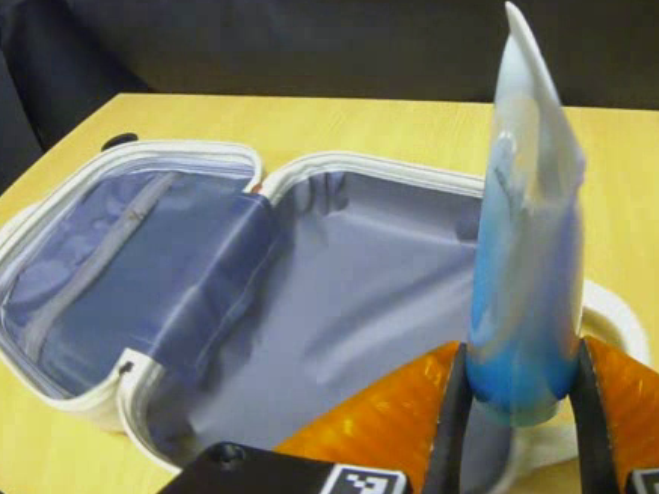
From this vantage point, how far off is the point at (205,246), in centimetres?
32.5 centimetres.
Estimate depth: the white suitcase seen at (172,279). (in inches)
12.2 inches.
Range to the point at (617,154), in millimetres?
402 millimetres.
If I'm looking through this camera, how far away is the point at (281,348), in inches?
12.9 inches.
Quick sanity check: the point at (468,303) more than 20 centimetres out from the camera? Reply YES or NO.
YES.
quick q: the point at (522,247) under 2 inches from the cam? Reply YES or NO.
NO.
